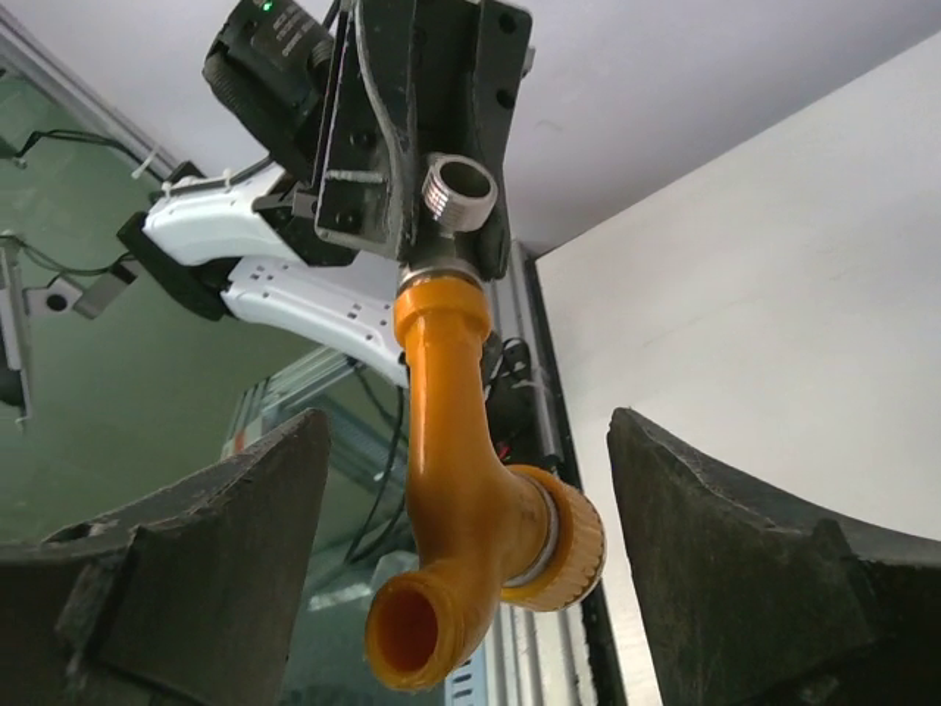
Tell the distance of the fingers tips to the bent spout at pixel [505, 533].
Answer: The gap is 0.04 metres.
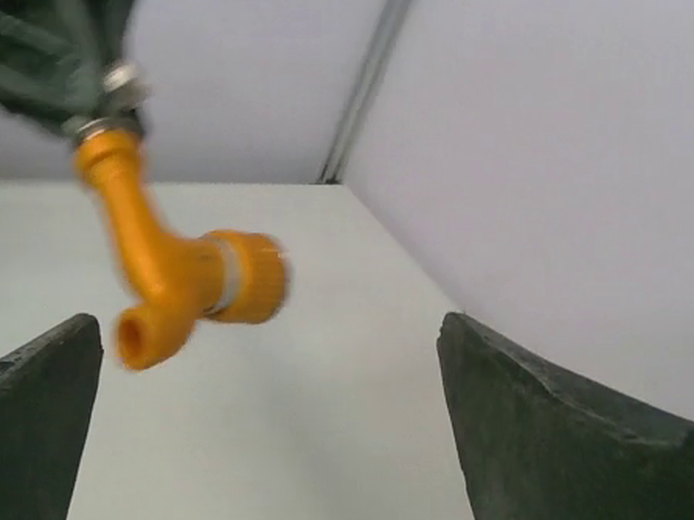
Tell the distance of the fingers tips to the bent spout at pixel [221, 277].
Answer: The gap is 0.08 metres.
